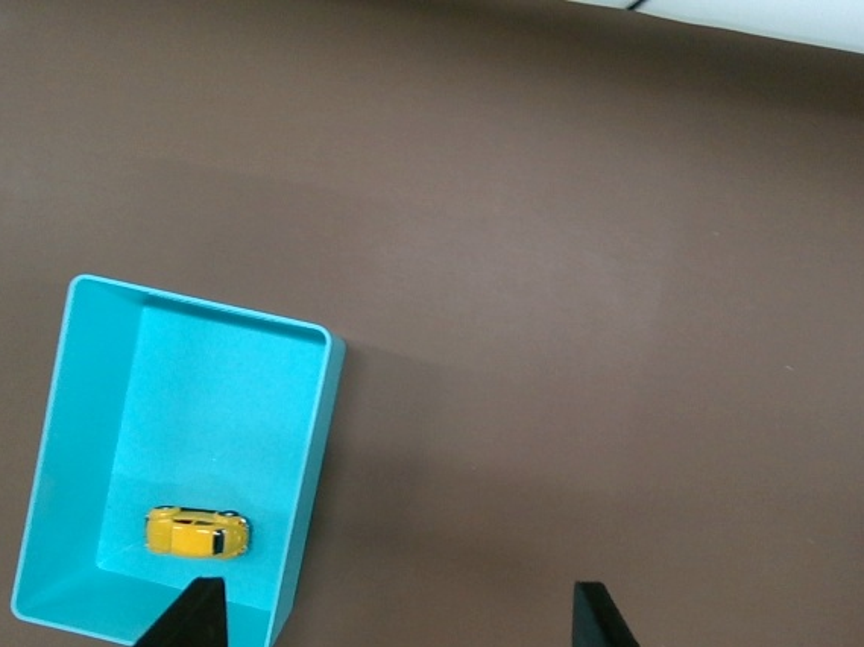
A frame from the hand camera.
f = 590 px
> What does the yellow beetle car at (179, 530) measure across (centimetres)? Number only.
5
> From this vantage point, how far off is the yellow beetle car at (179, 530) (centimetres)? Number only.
58
